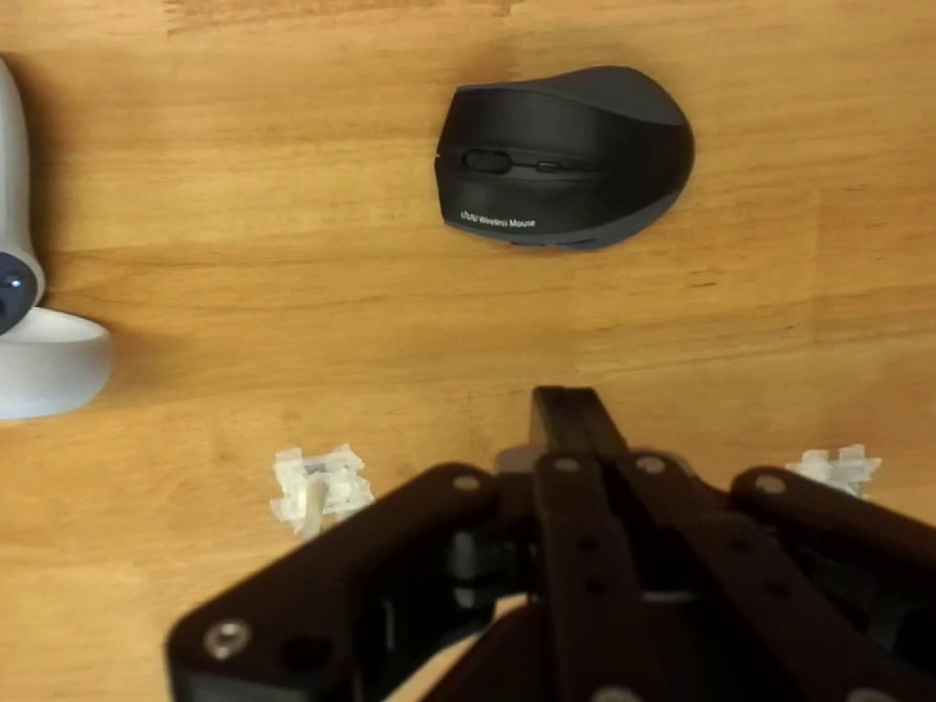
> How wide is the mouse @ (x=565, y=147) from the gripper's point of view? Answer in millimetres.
About 64 mm.
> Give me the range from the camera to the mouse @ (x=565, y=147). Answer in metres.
About 0.262 m.
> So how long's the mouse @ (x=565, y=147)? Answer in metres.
About 0.100 m.
